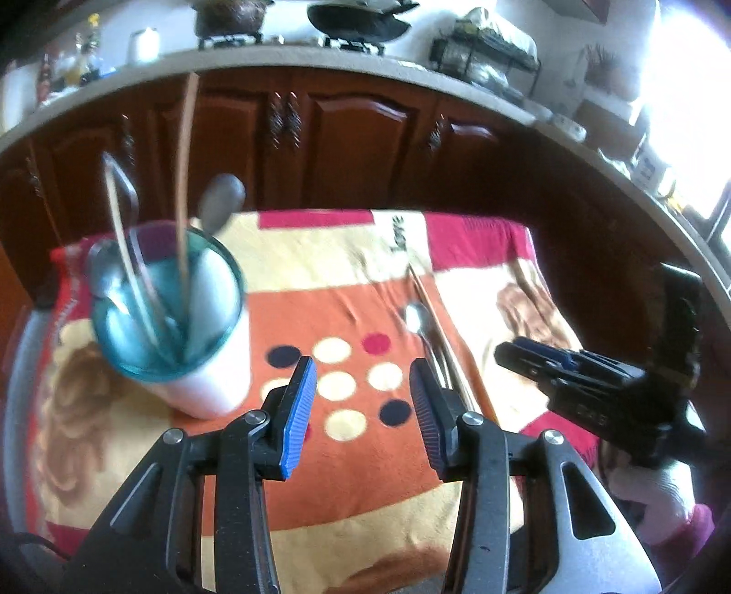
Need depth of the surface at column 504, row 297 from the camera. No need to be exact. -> 0.42 m
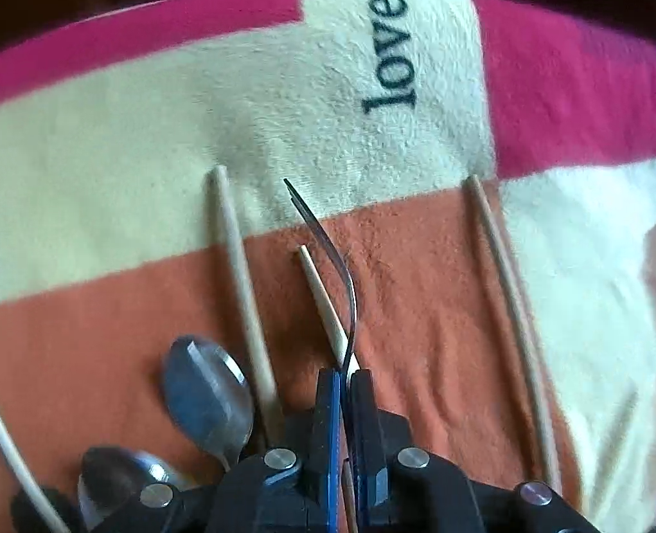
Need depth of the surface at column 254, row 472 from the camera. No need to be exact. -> 0.07 m
